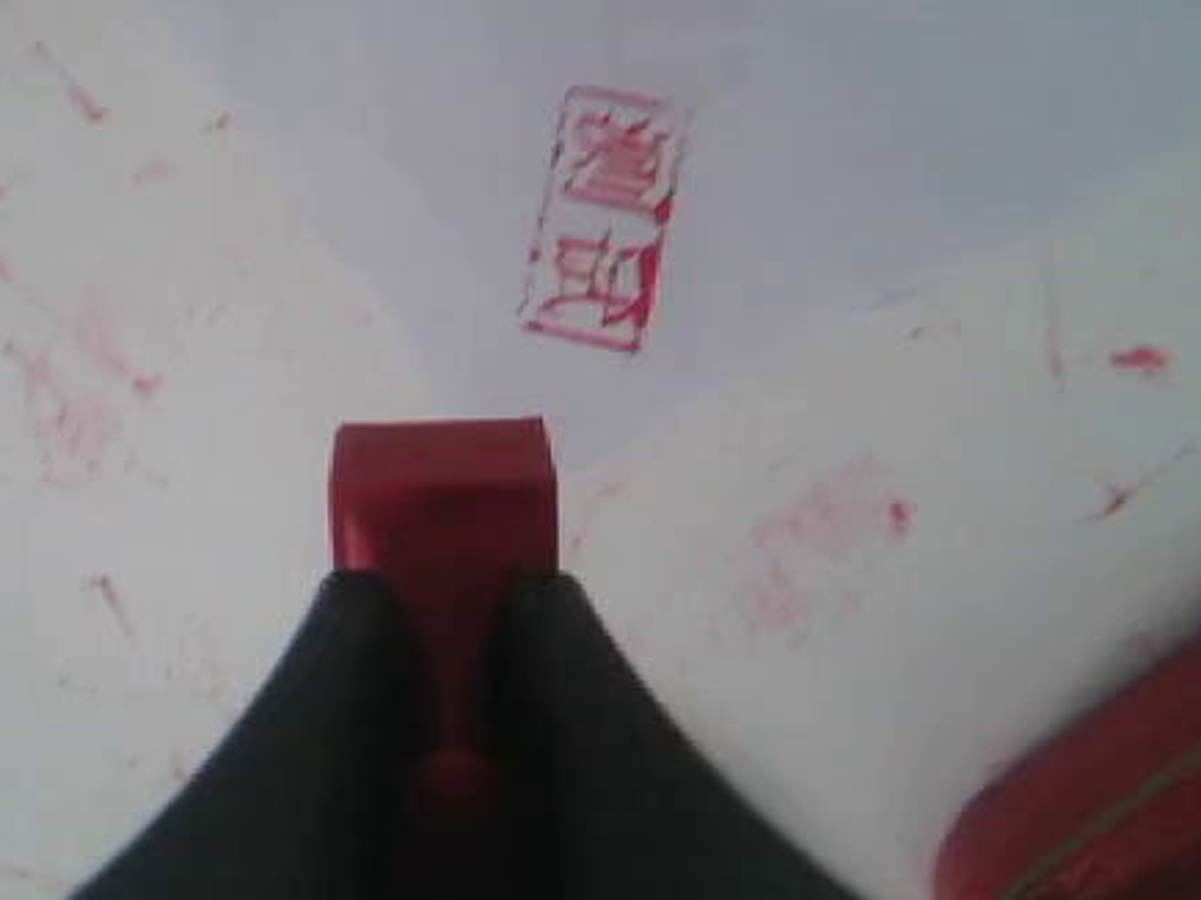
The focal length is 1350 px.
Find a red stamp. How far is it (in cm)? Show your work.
Pixel: (618, 138)
Edges: (580, 343), (627, 94)
Size in the image = √((627 − 580)² + (343 − 94)²) = 253 px
True size ≈ 4.0 cm
Depth = focal length × true size / size in the image = 1350 × 4.0 / 253 = 21.3 cm
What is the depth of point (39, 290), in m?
0.220
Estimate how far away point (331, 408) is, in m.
0.221
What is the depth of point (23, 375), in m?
0.223
